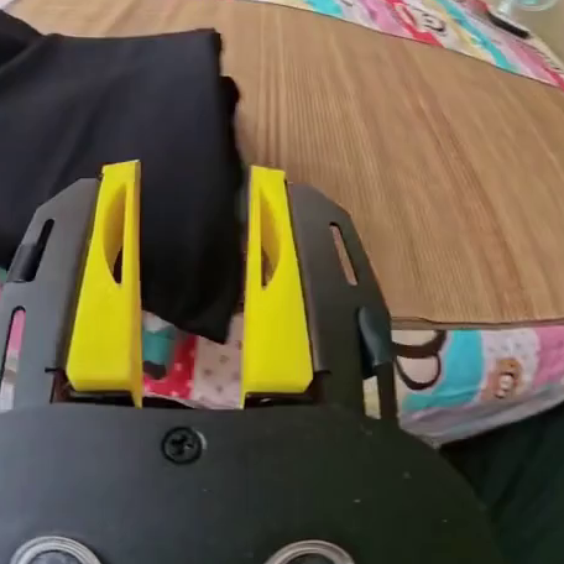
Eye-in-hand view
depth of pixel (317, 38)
72.7 cm, roughly.
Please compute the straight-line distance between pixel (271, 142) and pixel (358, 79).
Straight line: 32.2 cm.
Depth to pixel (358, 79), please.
It's about 66.8 cm away.
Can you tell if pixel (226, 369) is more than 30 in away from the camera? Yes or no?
No.
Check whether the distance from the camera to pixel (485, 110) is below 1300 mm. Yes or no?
Yes.
